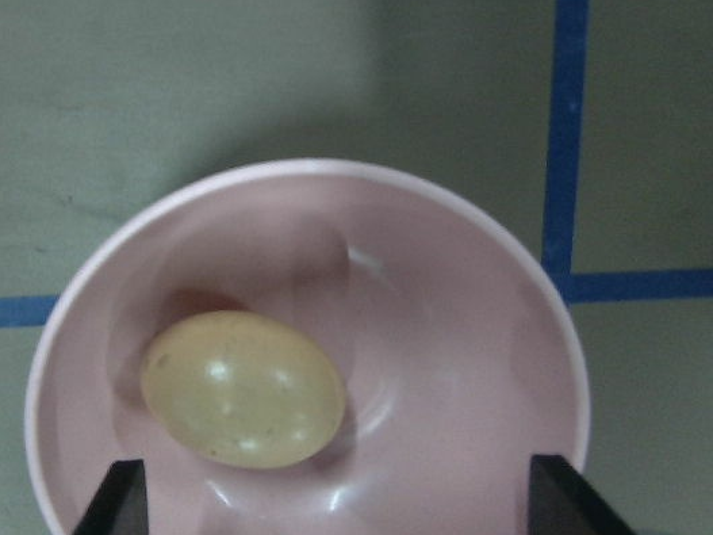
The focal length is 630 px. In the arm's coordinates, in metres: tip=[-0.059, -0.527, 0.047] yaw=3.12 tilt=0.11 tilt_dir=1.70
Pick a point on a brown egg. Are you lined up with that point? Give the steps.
Brown egg: pixel (240, 386)
Where the gripper would land: (327, 441)
Gap right in the image ~ -0.024 m
Gap up in the image ~ 0.016 m
Image right, in the arm's axes = (cos(yaw), sin(yaw)) = (cos(3.12), sin(3.12)) = (-1.000, 0.022)
Image up, in the arm's axes = (-sin(yaw), cos(yaw)) = (-0.022, -1.000)
Move = gap right * image right + gap up * image up = -0.024 * (-1.000, 0.022) + 0.016 * (-0.022, -1.000) = (0.024, -0.017) m
New position = tip + move = (-0.059, -0.527) + (0.024, -0.017) = (-0.035, -0.544) m
Length of the move = sqrt(0.024**2 + (-0.017)**2) = 0.029 m
Lined up (within 0.02 m)? 0.029 >= 0.02, so no
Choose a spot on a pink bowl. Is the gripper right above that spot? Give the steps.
Pink bowl: pixel (444, 325)
Where the gripper would land: (327, 441)
Gap right in the image ~ 0.035 m
Gap up in the image ~ 0.029 m
Image right, in the arm's axes = (cos(yaw), sin(yaw)) = (cos(3.12), sin(3.12)) = (-1.000, 0.022)
Image up, in the arm's axes = (-sin(yaw), cos(yaw)) = (-0.022, -1.000)
Move = gap right * image right + gap up * image up = 0.035 * (-1.000, 0.022) + 0.029 * (-0.022, -1.000) = (-0.036, -0.028) m
New position = tip + move = (-0.059, -0.527) + (-0.036, -0.028) = (-0.095, -0.555) m
Length of the move = sqrt((-0.036)**2 + (-0.028)**2) = 0.046 m
Lined up (within 0.02 m)? 0.046 >= 0.02, so no
